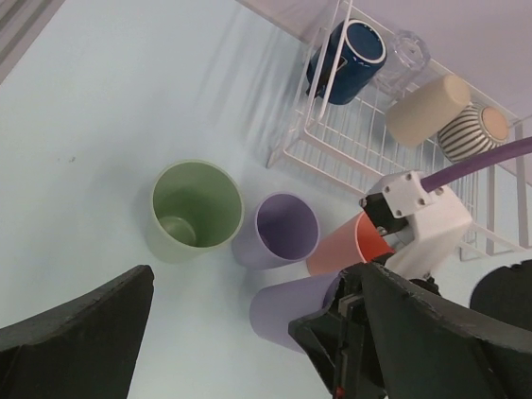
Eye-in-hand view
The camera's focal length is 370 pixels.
(1) Alignment check: must the pale green plastic tumbler @ (197, 211) move left or right in the picture to be in line with the fixed gripper?
Solution: right
(2) Would a person carrying the pale green plastic tumbler @ (197, 211) over to the glossy navy mug @ (348, 59) have to move it toward the right or the left side of the photo?
Solution: right
(3) To put the pale green plastic tumbler @ (197, 211) at the glossy navy mug @ (348, 59), which way in the frame must it move? Answer with up or down.
Solution: up
